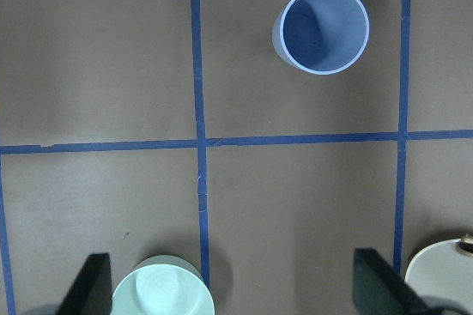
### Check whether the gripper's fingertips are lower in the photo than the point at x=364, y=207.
yes

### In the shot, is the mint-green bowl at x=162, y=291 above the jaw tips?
no

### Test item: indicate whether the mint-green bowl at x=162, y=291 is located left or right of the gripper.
left

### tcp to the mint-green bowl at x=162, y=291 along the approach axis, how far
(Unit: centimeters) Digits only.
31.3

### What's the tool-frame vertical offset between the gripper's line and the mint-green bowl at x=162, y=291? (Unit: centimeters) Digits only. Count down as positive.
+19.5

